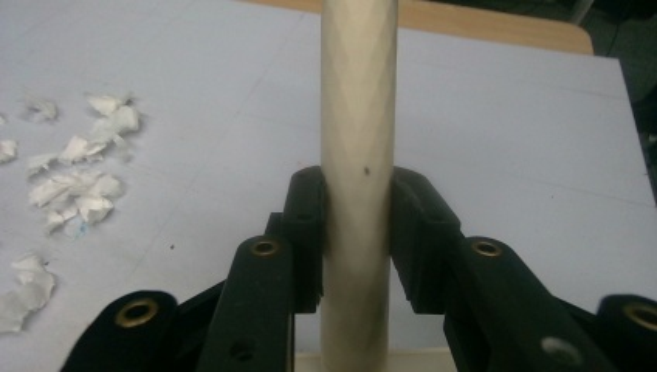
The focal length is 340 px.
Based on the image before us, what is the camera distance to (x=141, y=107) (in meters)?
0.26

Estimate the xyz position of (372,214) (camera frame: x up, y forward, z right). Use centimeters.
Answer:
(-0.8, 9.2, 1.2)

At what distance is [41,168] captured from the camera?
0.735ft

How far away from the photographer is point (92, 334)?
0.178 ft

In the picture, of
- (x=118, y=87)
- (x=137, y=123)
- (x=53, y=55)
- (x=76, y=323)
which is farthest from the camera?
(x=53, y=55)

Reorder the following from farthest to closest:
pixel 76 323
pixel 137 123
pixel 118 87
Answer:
1. pixel 118 87
2. pixel 137 123
3. pixel 76 323

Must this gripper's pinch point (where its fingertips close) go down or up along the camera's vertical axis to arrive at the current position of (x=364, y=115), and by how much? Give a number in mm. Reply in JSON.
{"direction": "up", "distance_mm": 25}

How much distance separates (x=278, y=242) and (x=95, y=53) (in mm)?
327

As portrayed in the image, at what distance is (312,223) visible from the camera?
74mm

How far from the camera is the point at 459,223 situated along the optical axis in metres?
0.07

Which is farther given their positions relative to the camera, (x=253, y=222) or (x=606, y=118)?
(x=606, y=118)

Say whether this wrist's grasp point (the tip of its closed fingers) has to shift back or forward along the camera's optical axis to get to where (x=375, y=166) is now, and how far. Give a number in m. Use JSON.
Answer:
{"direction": "back", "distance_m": 0.023}

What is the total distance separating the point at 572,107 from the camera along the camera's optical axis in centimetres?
25.6

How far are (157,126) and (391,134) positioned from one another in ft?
0.70

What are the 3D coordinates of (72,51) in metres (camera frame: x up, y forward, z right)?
(0.120, 0.299, -0.229)

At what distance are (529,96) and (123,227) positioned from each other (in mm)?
302

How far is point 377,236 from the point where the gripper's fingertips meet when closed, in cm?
2.1

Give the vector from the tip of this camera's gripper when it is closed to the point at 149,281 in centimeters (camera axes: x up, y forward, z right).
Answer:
(-4.5, 6.8, -10.5)

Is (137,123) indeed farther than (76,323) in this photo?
Yes

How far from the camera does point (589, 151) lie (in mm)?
232

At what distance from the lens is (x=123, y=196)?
0.21 metres

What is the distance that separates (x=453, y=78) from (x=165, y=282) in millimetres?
256

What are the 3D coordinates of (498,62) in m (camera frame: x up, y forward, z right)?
(0.105, 0.287, 0.146)

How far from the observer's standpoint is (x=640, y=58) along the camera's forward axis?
1341 millimetres

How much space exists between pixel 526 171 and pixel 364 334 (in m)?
0.18

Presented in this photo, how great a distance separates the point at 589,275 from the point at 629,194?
0.235ft

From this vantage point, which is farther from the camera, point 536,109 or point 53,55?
point 53,55
